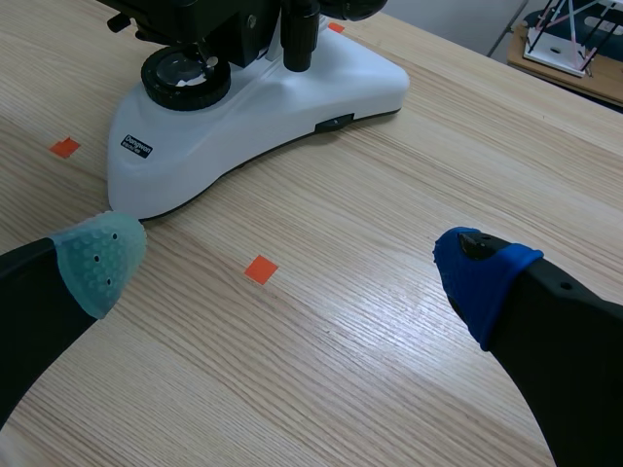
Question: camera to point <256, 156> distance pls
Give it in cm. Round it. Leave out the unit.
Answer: 34

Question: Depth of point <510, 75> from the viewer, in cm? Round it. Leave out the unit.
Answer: 45

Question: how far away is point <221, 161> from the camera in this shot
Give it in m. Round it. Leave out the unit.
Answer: 0.31

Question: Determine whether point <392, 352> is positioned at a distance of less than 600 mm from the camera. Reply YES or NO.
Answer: YES

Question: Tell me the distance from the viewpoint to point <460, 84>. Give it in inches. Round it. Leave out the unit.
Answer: 17

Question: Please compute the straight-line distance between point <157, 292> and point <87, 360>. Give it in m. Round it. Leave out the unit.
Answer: 0.06

